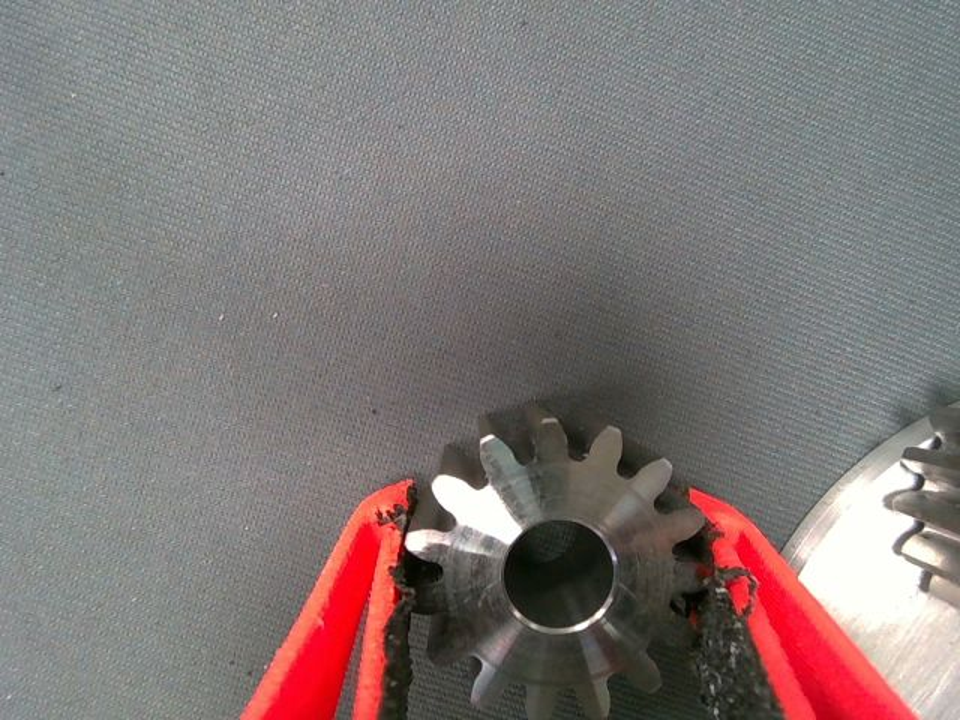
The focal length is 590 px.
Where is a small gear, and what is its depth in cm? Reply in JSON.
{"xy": [558, 584], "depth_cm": 8.2}
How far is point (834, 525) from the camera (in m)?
0.098
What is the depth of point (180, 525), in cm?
9.8
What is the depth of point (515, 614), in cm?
7.4
